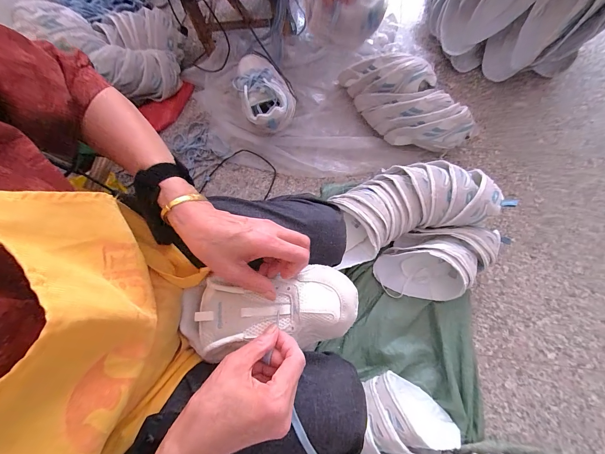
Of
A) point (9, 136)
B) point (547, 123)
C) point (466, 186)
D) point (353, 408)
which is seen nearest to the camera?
point (9, 136)

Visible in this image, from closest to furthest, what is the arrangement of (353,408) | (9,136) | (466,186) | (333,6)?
(9,136)
(353,408)
(333,6)
(466,186)

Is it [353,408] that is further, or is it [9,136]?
[353,408]

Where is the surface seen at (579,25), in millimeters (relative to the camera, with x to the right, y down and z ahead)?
(737, -538, 700)

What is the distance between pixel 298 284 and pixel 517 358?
0.70 m

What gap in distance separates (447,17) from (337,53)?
1.175ft

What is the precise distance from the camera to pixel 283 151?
0.83 metres

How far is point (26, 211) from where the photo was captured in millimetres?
197

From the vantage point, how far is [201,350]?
1.044ft

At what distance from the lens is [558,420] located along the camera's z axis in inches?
25.04

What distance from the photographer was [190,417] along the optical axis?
22.3cm

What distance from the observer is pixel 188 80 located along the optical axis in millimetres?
890

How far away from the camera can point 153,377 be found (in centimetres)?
28.7

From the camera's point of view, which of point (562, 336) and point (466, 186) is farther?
point (562, 336)

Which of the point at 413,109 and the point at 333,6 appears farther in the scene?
the point at 413,109

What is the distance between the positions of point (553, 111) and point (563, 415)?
0.89m

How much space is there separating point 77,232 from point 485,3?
44.78 inches

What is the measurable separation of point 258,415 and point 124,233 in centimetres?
21.3

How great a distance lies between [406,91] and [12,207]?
32.71 inches

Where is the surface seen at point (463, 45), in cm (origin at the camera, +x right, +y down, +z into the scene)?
(52.2, -58.9, 85.5)

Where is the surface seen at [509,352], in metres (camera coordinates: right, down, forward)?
(0.533, 0.324, 0.678)

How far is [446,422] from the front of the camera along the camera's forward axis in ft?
2.04

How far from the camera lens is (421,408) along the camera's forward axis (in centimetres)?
62.5
